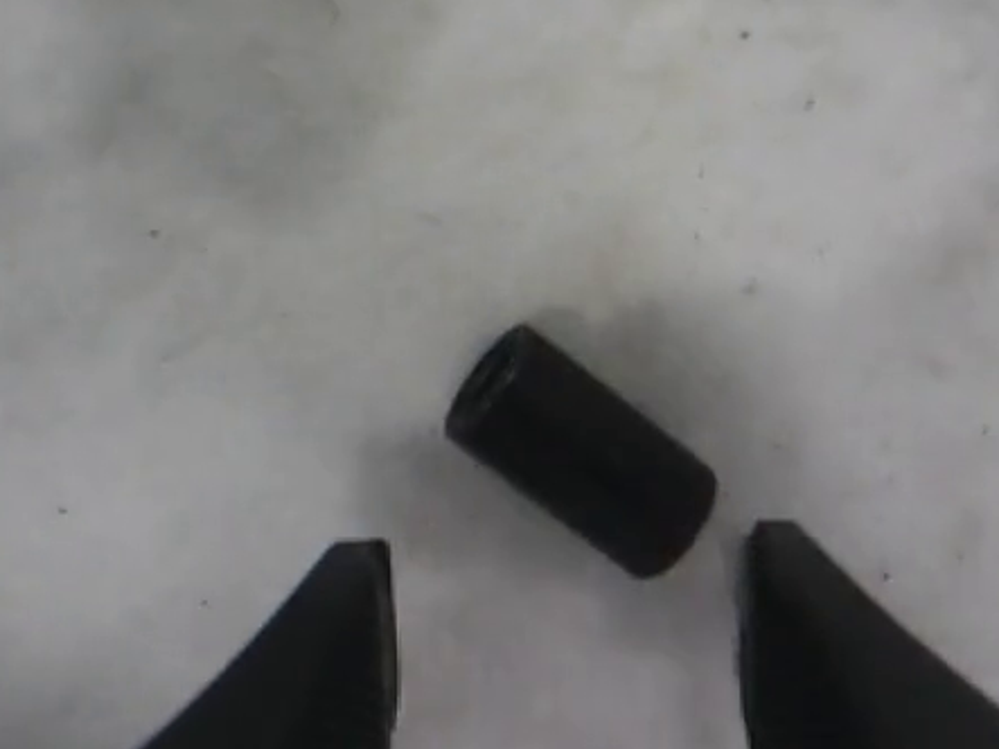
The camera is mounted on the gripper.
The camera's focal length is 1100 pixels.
the short black sleeve located at [582, 450] distance from lens (inches) = 6
